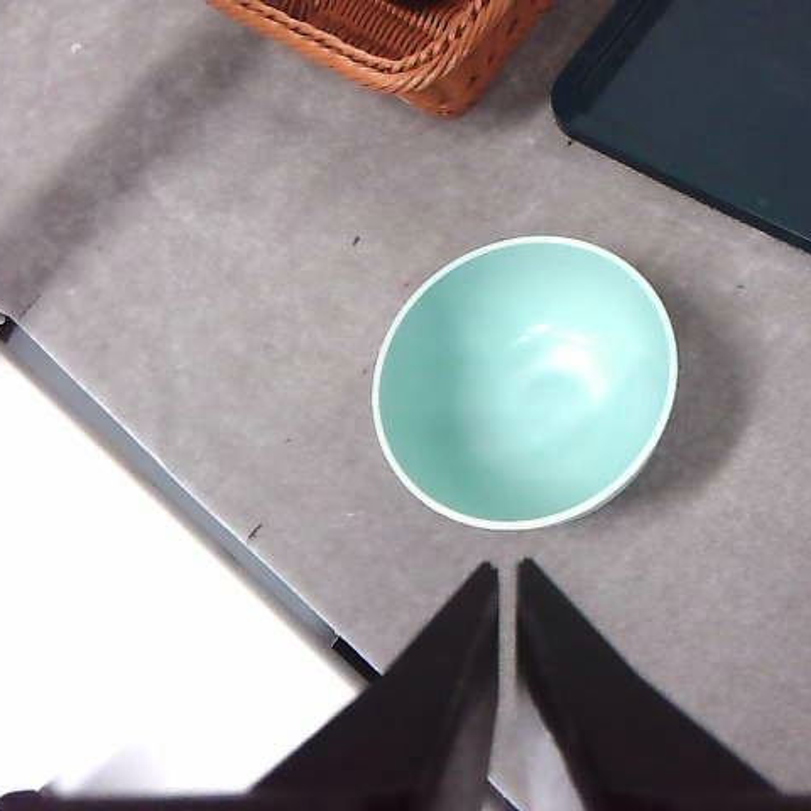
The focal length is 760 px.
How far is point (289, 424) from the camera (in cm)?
37.7
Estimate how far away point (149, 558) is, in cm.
37.5
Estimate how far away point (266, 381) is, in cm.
39.0
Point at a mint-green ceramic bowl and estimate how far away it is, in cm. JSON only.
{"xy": [527, 381], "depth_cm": 34.5}
